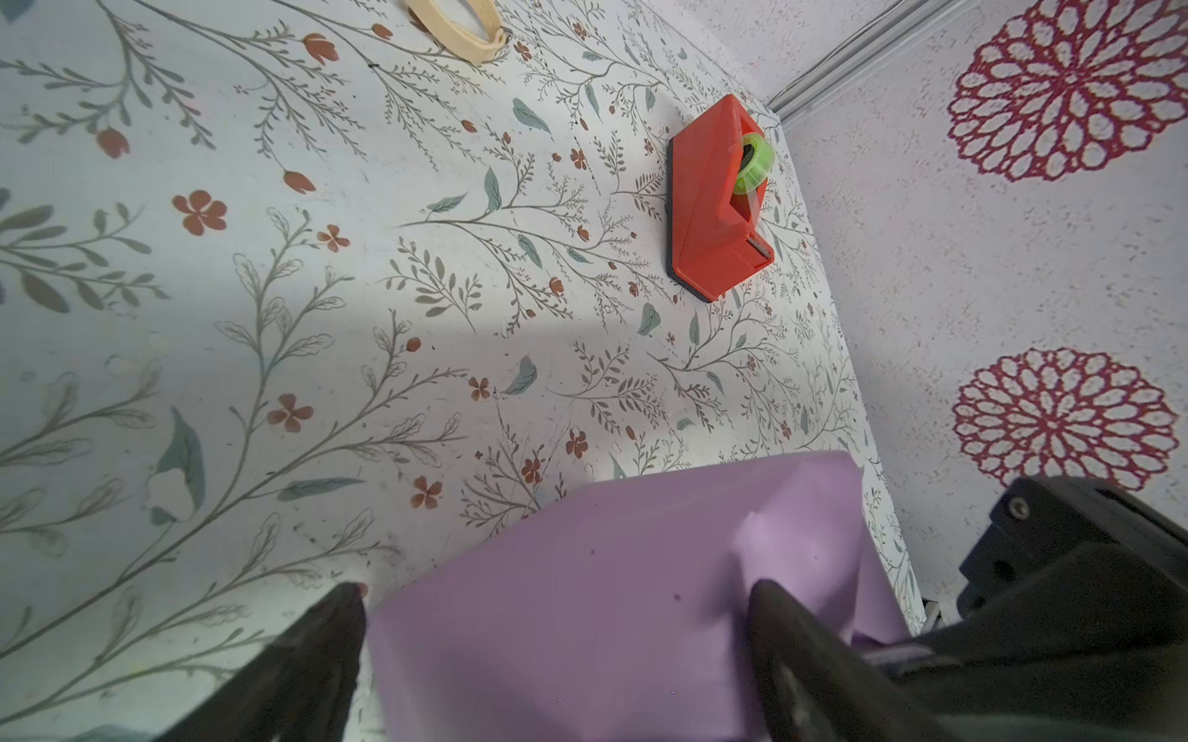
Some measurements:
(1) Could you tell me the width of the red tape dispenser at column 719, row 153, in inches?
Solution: 3.1 in
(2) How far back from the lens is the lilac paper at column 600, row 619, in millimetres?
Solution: 89 mm
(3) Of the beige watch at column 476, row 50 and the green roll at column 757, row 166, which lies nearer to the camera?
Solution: the beige watch
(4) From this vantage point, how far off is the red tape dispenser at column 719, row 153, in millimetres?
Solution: 348 mm
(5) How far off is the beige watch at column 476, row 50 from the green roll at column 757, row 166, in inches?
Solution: 9.2 in
